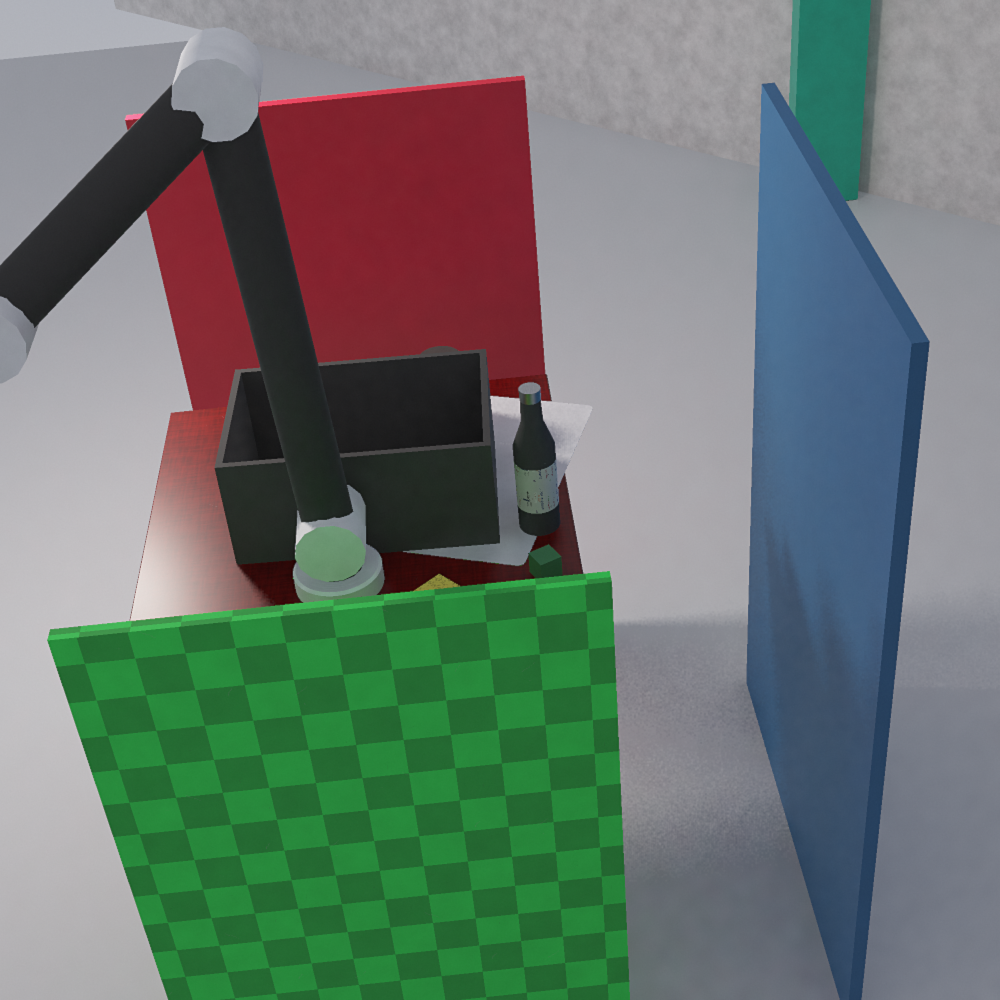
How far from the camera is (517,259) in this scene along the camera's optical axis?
265.0cm

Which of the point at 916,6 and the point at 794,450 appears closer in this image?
the point at 794,450

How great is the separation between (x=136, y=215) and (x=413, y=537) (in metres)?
0.665

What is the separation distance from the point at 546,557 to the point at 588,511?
1418 millimetres

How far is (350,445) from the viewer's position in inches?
92.94

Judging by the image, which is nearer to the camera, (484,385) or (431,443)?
(484,385)

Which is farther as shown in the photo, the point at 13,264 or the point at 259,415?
the point at 259,415

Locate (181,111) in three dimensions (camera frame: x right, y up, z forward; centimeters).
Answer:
(-34.8, 42.4, 165.3)

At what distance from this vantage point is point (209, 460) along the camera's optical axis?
7.875 ft

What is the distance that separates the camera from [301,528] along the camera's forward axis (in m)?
2.023

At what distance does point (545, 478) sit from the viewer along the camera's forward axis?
6.951 feet

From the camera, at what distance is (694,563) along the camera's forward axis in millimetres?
3308

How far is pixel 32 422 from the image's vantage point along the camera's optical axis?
3996 millimetres

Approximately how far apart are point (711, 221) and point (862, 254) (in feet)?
9.464

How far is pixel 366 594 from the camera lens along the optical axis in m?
2.072

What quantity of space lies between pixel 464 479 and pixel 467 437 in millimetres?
268

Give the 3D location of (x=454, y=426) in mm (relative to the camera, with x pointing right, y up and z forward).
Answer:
(-71, 114, 2346)
